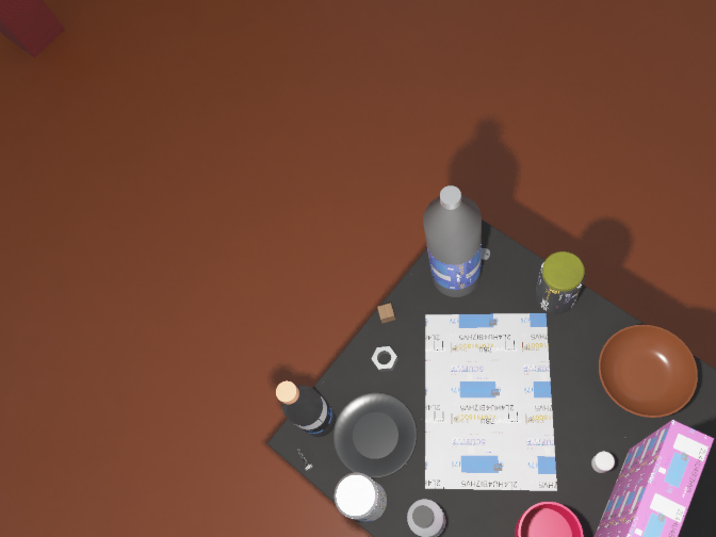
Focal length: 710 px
1. So which is further, the bottle at column 454, row 242 or the nut at column 379, row 354?
nut
2. From where this photo was taken, how far away is the spot at pixel column 616, row 492? Use metres. Just the number.
1.073
3. I want the one farther from the camera, the spot at pixel column 534, row 531 or the spot at pixel column 613, row 168.
spot at pixel column 613, row 168
4. need distance the spot at pixel column 263, row 95 to the nut at column 379, row 354
Use metres. Just the number.
1.355
5. From where the camera stands, is the spot at pixel column 263, row 95 or the spot at pixel column 312, row 425 closer?
spot at pixel column 312, row 425
6. What's the camera depth reading for the spot at pixel column 423, row 263? Use metres. Just the number.
1.311
7. Find the depth of the spot at pixel column 473, row 484. Use metres. Just the number.
1.156
